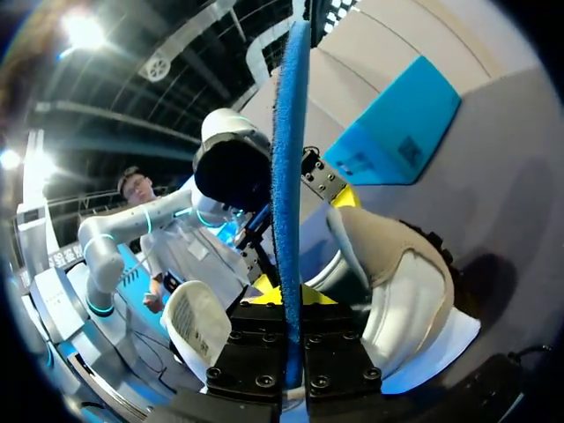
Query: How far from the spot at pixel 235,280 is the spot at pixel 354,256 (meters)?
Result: ~0.931 meters
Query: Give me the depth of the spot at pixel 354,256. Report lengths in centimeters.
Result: ~7.2 centimeters
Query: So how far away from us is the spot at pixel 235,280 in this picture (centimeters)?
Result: ~88.5 centimeters
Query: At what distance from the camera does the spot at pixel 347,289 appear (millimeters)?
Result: ~119 millimeters
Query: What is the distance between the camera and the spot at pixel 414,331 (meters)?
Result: ~0.058 meters
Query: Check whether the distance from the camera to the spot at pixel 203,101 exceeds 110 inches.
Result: yes
